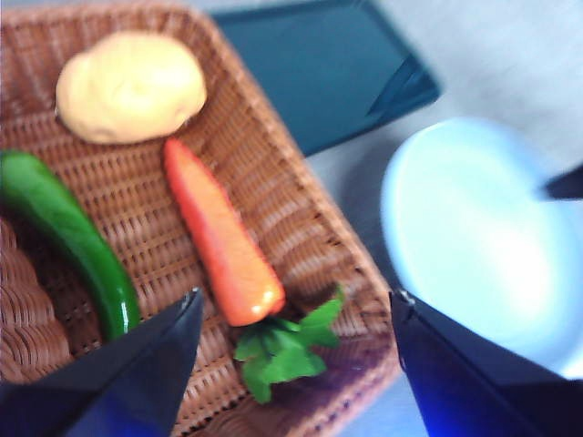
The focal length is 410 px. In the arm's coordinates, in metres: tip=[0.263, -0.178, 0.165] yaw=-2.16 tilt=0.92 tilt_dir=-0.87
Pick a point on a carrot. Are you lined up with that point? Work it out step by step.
Carrot: at (223, 240)
Where the gripper would land, going straight down: (216, 374)
Error right in the picture: about -0.009 m
Error up in the picture: about 0.070 m
Picture right, in the arm's axes = (cos(yaw), sin(yaw)) = (cos(-2.16), sin(-2.16)) = (-0.556, -0.831)
Picture up, in the arm's axes = (-sin(yaw), cos(yaw)) = (0.831, -0.556)
Move = error right * picture right + error up * picture up = -0.009 * (-0.556, -0.831) + 0.070 * (0.831, -0.556) = (0.063, -0.031) m
Goal = tip + move = (0.263, -0.178) + (0.063, -0.031) = (0.326, -0.209) m
Distance to move = sqrt(0.063^2 + (-0.031)^2) = 0.070 m
Lined up (within 0.02 m)? 0.070 >= 0.02, so no
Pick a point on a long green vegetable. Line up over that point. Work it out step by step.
Long green vegetable: at (68, 237)
Where the gripper would land, going straight down: (216, 374)
Error right in the picture: about -0.092 m
Error up in the picture: about 0.060 m
Picture right, in the arm's axes = (cos(yaw), sin(yaw)) = (cos(-2.16), sin(-2.16)) = (-0.556, -0.831)
Picture up, in the arm's axes = (-sin(yaw), cos(yaw)) = (0.831, -0.556)
Move = error right * picture right + error up * picture up = -0.092 * (-0.556, -0.831) + 0.060 * (0.831, -0.556) = (0.101, 0.043) m
Goal = tip + move = (0.263, -0.178) + (0.101, 0.043) = (0.364, -0.135) m
Distance to move = sqrt(0.101^2 + 0.043^2) = 0.110 m
Lined up before moving (within 0.02 m)? 0.110 >= 0.02, so no
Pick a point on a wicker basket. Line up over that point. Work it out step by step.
Wicker basket: at (301, 219)
Where the gripper would land, going straight down: (216, 374)
Error right in the picture: about 0.040 m
Error up in the picture: about 0.092 m
Picture right, in the arm's axes = (cos(yaw), sin(yaw)) = (cos(-2.16), sin(-2.16)) = (-0.556, -0.831)
Picture up, in the arm's axes = (-sin(yaw), cos(yaw)) = (0.831, -0.556)
Move = error right * picture right + error up * picture up = 0.040 * (-0.556, -0.831) + 0.092 * (0.831, -0.556) = (0.054, -0.084) m
Goal = tip + move = (0.263, -0.178) + (0.054, -0.084) = (0.317, -0.262) m
Distance to move = sqrt(0.054^2 + (-0.084)^2) = 0.100 m
Lined up before moving (within 0.02 m)? 0.100 >= 0.02, so no
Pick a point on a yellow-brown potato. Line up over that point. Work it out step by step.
Yellow-brown potato: at (130, 86)
Where the gripper would land, going straight down: (216, 374)
Error right in the picture: about -0.077 m
Error up in the picture: about 0.147 m
Picture right, in the arm's axes = (cos(yaw), sin(yaw)) = (cos(-2.16), sin(-2.16)) = (-0.556, -0.831)
Picture up, in the arm's axes = (-sin(yaw), cos(yaw)) = (0.831, -0.556)
Move = error right * picture right + error up * picture up = -0.077 * (-0.556, -0.831) + 0.147 * (0.831, -0.556) = (0.165, -0.018) m
Goal = tip + move = (0.263, -0.178) + (0.165, -0.018) = (0.428, -0.196) m
Distance to move = sqrt(0.165^2 + (-0.018)^2) = 0.166 m
Lined up before moving (within 0.02 m)? 0.166 >= 0.02, so no
